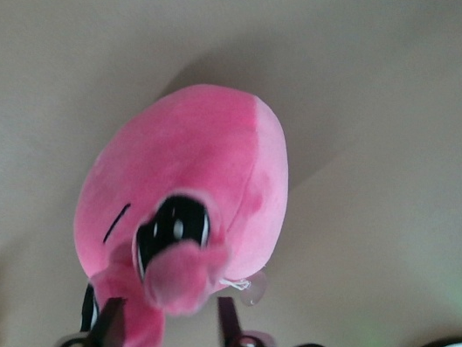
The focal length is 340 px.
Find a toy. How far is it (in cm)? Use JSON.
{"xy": [190, 217], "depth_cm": 15.4}
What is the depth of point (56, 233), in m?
0.37
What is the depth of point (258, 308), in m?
0.42
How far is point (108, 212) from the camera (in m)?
0.21
